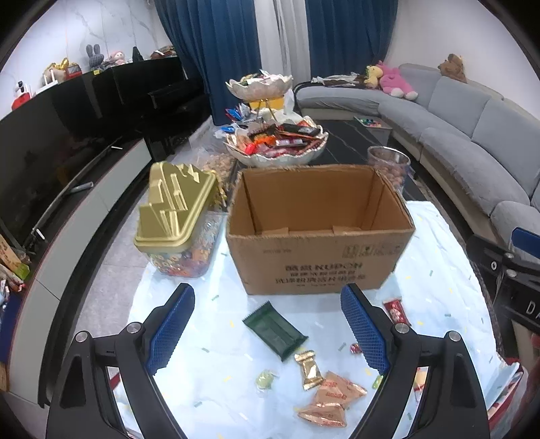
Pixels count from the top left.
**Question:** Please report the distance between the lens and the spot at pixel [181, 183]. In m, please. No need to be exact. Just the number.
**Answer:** 0.34

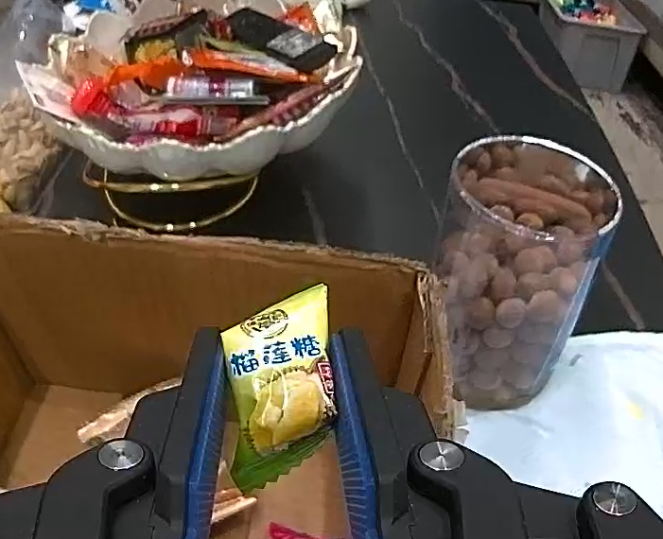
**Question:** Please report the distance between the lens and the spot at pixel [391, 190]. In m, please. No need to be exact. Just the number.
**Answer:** 0.51

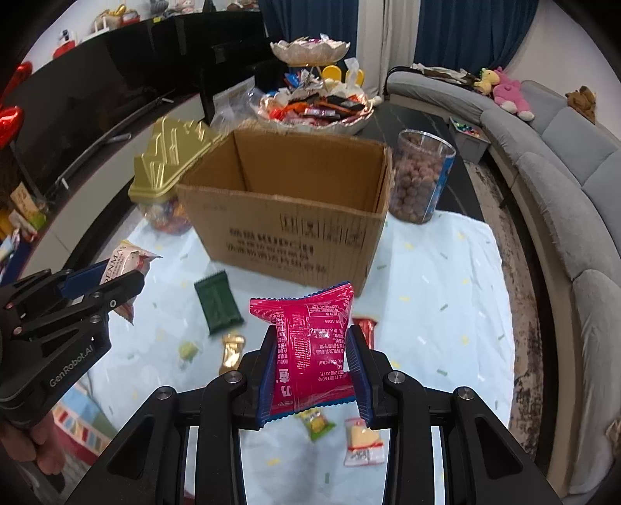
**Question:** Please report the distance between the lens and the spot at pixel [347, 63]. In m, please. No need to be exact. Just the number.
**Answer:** 0.59

